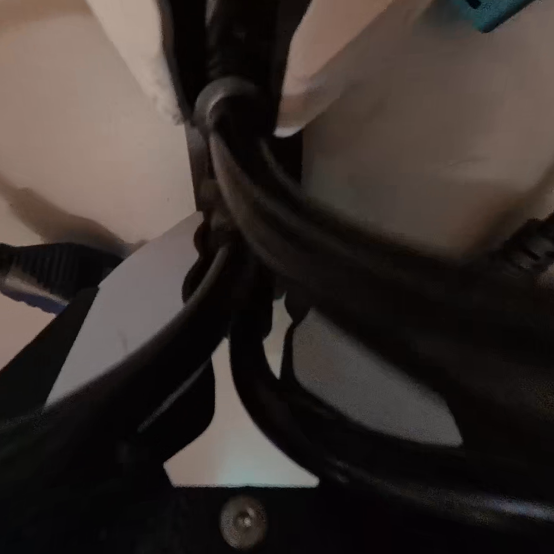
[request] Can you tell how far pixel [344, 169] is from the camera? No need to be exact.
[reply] 6 in
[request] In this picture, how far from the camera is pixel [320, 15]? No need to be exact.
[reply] 2 in
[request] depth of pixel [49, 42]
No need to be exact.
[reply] 5 in
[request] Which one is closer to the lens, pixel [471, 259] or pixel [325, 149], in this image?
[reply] pixel [325, 149]
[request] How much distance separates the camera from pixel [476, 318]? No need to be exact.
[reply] 3 in
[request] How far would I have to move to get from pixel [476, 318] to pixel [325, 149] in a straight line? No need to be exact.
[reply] 4 in
